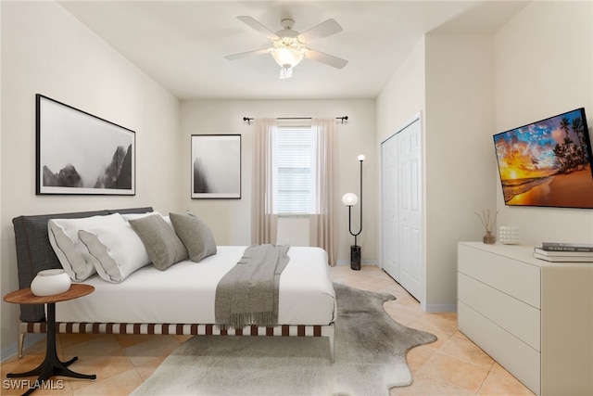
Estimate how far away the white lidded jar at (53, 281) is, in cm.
171.4
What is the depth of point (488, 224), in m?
2.934
